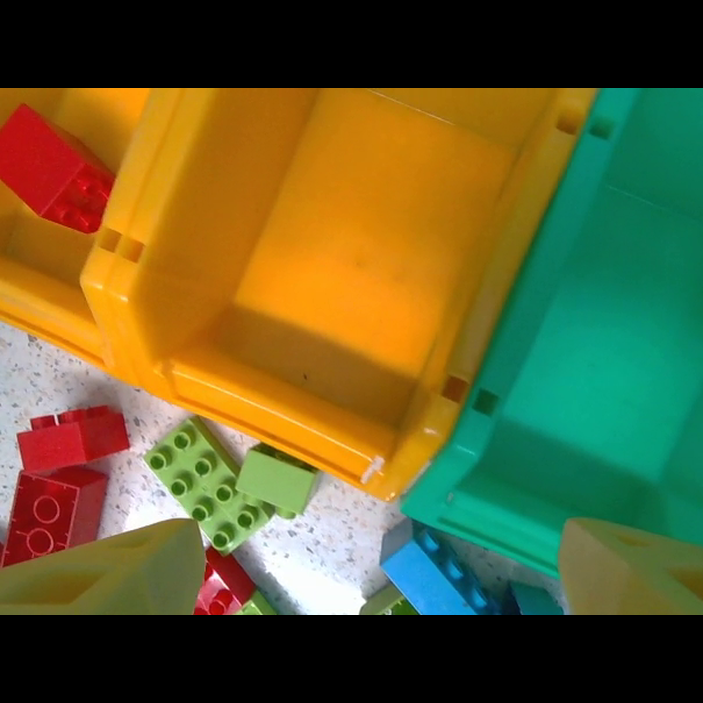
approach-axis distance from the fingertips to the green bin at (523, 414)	4.6 in
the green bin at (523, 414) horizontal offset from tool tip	2.7 in to the right
